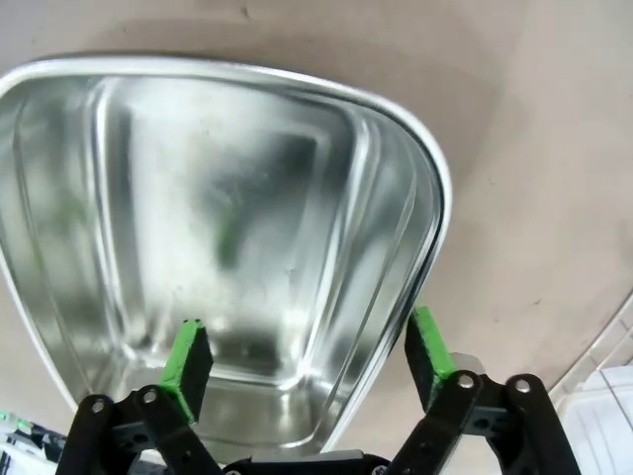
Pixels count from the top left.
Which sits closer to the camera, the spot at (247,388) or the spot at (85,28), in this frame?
spot at (85,28)
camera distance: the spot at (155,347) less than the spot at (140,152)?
Nope
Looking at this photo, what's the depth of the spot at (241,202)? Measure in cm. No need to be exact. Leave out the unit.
14
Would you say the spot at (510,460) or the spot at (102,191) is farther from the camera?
spot at (102,191)
